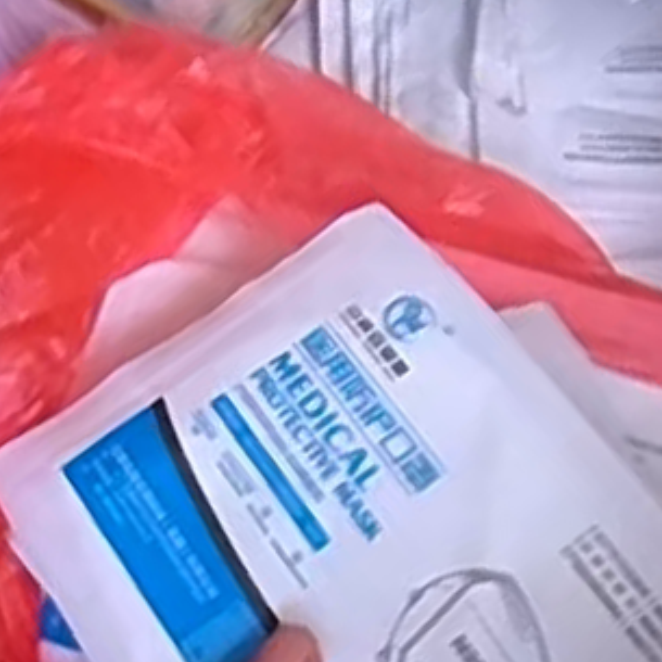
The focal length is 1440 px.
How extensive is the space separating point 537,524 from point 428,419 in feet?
0.12

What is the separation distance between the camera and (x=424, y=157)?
0.46 m

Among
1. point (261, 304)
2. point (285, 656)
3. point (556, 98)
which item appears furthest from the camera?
point (556, 98)

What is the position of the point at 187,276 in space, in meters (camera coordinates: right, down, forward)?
(-0.041, -0.016, 0.412)

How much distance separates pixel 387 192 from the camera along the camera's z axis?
0.43 meters

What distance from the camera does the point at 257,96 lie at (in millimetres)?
407

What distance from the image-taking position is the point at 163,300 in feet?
1.35

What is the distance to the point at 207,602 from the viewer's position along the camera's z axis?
35.3 centimetres

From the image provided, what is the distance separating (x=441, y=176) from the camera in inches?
17.71

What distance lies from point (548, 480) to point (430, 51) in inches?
7.87

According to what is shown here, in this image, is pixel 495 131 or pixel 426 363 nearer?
pixel 426 363

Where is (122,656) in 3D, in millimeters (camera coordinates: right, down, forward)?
(-51, 79, 352)

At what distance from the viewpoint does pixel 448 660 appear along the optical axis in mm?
338

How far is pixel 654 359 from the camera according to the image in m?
0.41

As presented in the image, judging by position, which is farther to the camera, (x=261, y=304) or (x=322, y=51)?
(x=322, y=51)

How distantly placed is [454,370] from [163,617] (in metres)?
0.09

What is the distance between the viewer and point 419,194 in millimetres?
437

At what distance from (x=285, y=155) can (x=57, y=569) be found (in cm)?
13.2

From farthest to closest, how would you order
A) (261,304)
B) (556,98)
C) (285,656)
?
(556,98) → (261,304) → (285,656)

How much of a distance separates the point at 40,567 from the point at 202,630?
45 millimetres

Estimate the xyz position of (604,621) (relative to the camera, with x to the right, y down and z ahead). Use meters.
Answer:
(0.063, 0.067, 0.339)

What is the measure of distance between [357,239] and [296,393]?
4.7cm
